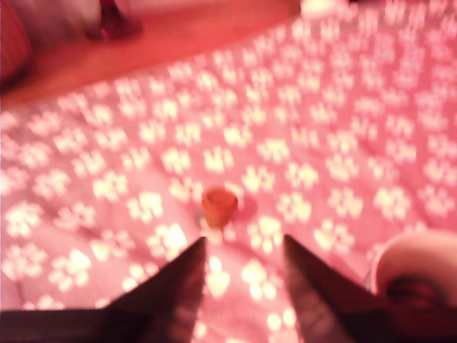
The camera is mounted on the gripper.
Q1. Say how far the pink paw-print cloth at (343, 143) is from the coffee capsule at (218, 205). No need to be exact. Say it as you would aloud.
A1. seventeen centimetres

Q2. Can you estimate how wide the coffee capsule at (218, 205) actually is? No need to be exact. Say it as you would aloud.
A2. three centimetres

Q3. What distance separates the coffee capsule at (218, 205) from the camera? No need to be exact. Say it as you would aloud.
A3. twenty-six centimetres

